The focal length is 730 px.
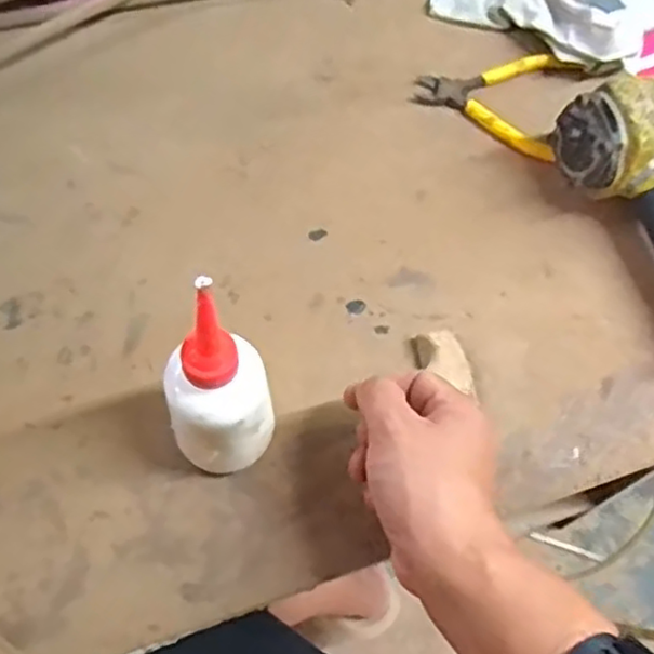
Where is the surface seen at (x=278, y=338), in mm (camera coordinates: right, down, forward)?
(-34, 10, 498)

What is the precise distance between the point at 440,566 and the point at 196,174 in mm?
350

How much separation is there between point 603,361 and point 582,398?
1.20 inches

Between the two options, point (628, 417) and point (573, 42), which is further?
point (573, 42)

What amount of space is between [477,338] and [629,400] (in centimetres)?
10.4

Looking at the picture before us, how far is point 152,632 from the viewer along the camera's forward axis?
0.411 meters

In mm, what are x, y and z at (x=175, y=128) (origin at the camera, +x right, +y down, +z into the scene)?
(-117, -149, 572)

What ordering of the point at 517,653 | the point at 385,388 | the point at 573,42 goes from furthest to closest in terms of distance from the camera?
the point at 573,42
the point at 385,388
the point at 517,653

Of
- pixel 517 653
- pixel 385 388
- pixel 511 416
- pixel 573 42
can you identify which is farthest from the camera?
pixel 573 42

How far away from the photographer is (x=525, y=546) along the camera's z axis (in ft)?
3.430

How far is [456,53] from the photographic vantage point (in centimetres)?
60.1

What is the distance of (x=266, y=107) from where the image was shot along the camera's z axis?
1.915 feet

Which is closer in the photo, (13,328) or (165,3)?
(13,328)

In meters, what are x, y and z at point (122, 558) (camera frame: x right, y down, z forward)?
(-0.127, 0.144, 0.427)

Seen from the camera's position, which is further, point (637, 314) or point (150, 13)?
point (150, 13)

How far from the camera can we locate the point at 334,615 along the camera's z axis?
701 mm

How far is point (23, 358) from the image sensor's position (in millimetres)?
479

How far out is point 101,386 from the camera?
1.555 feet

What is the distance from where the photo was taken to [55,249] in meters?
0.519

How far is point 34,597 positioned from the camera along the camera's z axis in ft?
1.343

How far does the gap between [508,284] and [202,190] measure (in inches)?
9.04

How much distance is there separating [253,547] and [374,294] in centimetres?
19.4
